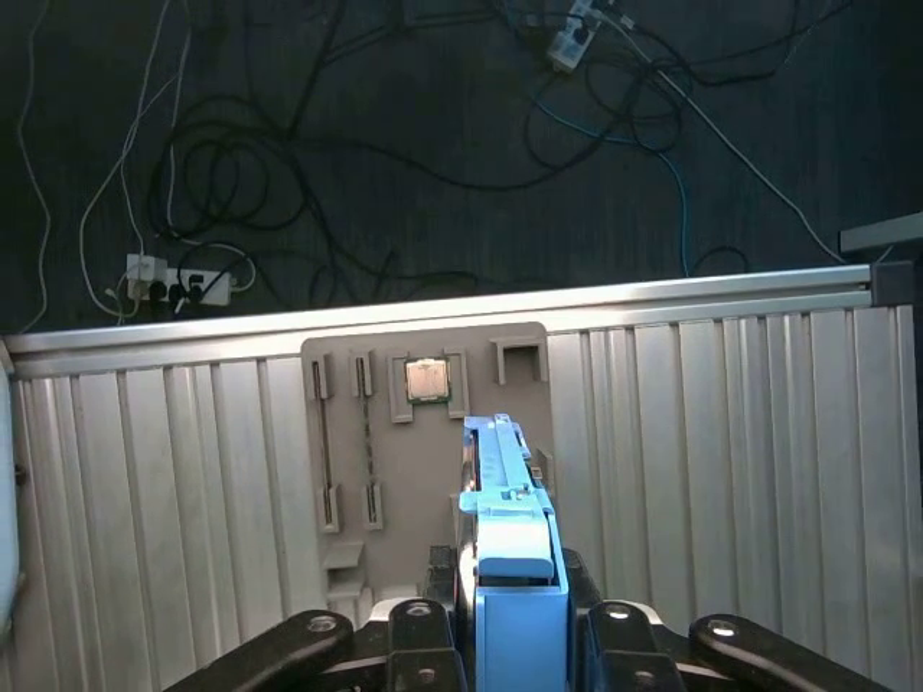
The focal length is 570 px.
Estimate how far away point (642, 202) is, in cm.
132.6
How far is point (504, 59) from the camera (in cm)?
129.1
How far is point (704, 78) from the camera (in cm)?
131.3
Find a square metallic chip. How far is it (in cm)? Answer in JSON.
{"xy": [427, 374], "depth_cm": 47.1}
